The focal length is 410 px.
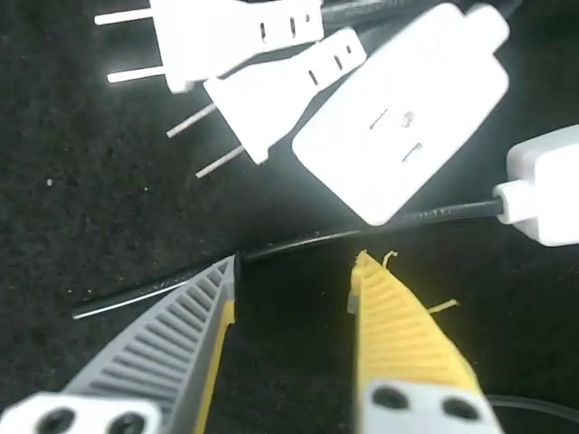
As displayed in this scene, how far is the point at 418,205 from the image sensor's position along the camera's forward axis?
0.127 metres

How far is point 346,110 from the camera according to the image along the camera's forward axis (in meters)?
0.102

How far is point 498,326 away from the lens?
0.141 meters

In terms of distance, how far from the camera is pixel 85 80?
0.361 feet

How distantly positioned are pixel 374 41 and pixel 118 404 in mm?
101

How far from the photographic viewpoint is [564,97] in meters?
0.120

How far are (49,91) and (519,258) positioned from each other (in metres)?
0.149

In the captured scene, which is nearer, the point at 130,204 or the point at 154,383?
the point at 154,383

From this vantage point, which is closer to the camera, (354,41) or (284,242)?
(354,41)

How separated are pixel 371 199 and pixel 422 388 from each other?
0.047 m

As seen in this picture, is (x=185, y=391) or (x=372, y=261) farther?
(x=372, y=261)

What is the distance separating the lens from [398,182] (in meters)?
0.106

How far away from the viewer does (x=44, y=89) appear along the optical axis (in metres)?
0.110

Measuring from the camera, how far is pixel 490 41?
0.098 m

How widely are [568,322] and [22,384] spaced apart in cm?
18.6

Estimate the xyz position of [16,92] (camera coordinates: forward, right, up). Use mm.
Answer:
(110, -70, 32)

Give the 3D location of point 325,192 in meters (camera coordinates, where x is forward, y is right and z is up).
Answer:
(0.123, 0.014, 0.006)

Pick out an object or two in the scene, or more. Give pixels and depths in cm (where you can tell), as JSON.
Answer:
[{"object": "thin black cable", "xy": [298, 242]}, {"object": "white outlet socket", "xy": [398, 118], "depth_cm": 10.2}]
